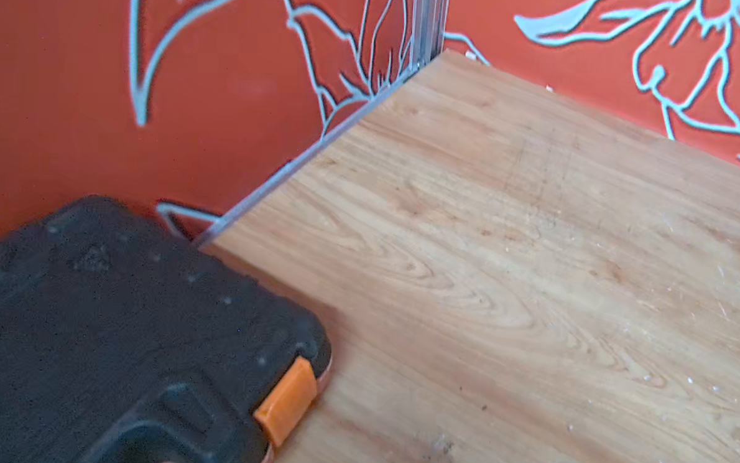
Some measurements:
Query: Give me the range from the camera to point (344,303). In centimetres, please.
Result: It's roughly 31.0 cm from the lens.
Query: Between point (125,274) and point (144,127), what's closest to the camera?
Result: I'd say point (125,274).
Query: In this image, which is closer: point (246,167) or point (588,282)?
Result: The nearer one is point (588,282).
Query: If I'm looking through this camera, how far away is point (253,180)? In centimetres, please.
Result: I'd estimate 43.9 cm.
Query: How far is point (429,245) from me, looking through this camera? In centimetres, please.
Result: Its depth is about 34.7 cm.
